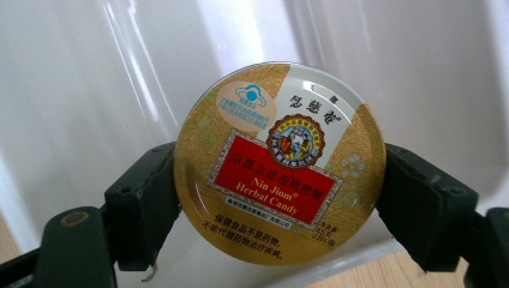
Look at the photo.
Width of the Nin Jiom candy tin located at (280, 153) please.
6.0 cm.
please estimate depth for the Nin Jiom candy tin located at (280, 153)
7.2 cm.
